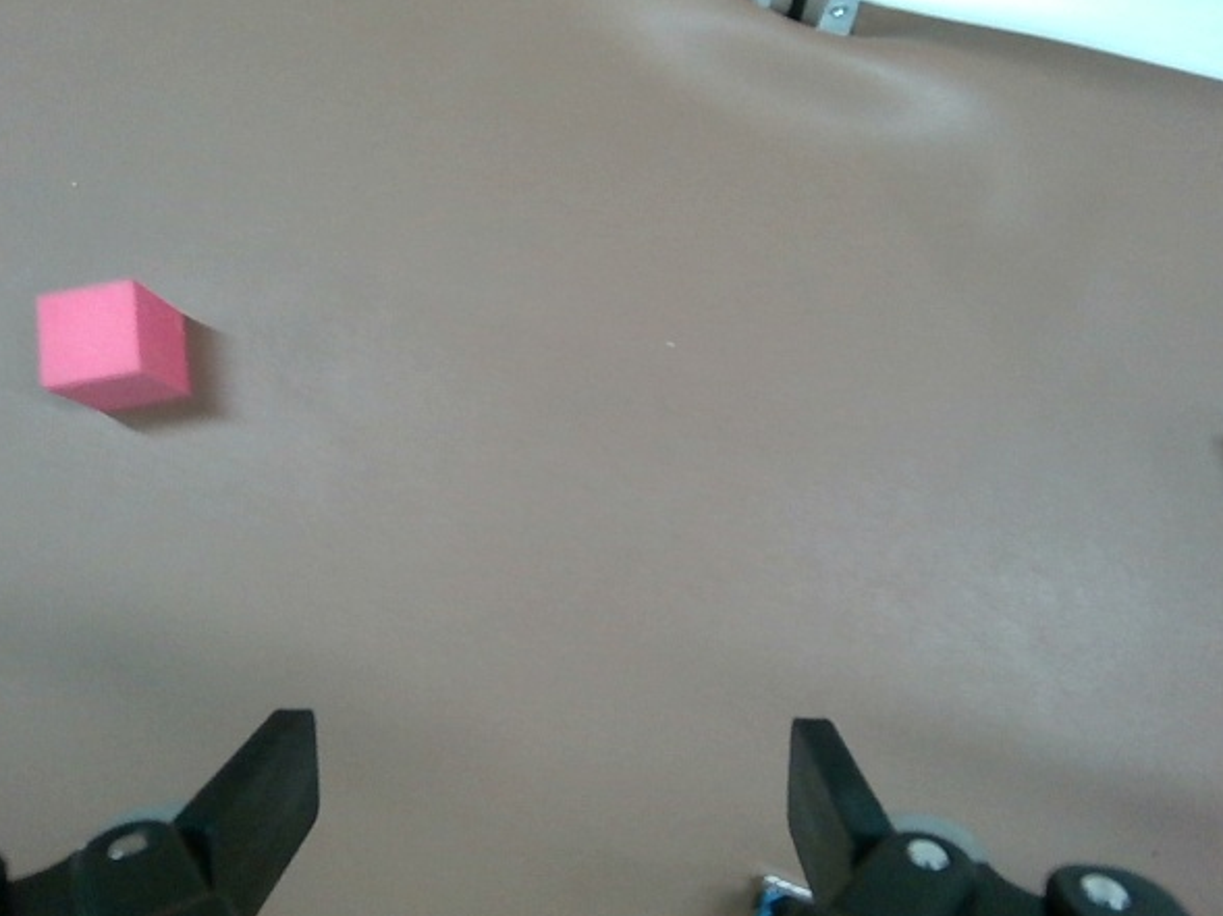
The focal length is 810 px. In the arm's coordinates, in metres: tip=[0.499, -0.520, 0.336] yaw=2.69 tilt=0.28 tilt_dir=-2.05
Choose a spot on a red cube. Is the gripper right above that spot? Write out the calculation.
Red cube: at (111, 339)
Going straight down, the gripper lands at: (587, 664)
Offset right in the picture ~ -0.277 m
Offset up in the picture ~ 0.196 m
Picture right, in the arm's axes = (cos(yaw), sin(yaw)) = (cos(2.69), sin(2.69)) = (-0.900, 0.436)
Picture up, in the arm's axes = (-sin(yaw), cos(yaw)) = (-0.436, -0.900)
Move = offset right * picture right + offset up * picture up = -0.277 * (-0.900, 0.436) + 0.196 * (-0.436, -0.900) = (0.164, -0.297) m
Goal = tip + move = (0.499, -0.520) + (0.164, -0.297) = (0.663, -0.817) m
Distance to move = sqrt(0.164**2 + (-0.297)**2) = 0.339 m
Lined up (within 0.02 m)? 0.339 >= 0.02, so no
